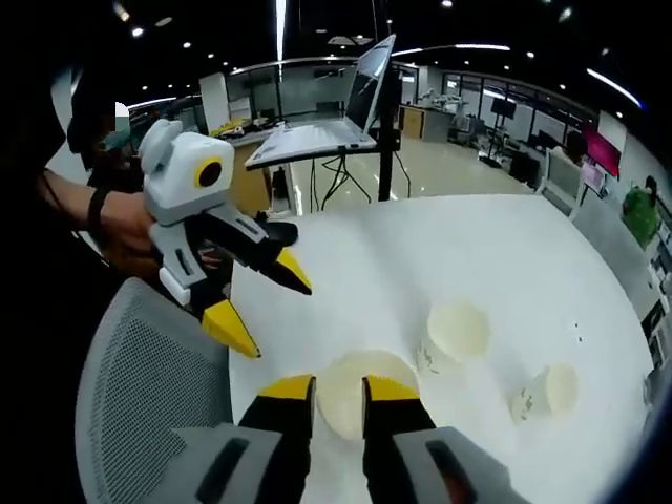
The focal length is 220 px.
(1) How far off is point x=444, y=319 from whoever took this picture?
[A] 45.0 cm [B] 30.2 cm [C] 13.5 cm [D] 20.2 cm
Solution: D
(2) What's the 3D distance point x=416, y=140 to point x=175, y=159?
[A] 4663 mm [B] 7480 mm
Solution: A
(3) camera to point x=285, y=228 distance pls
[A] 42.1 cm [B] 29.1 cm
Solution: A
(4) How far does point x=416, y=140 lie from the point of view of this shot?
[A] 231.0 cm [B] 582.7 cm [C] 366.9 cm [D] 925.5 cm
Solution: C
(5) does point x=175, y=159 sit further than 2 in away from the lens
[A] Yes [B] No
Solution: A
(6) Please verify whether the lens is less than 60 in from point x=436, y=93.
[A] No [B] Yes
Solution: A
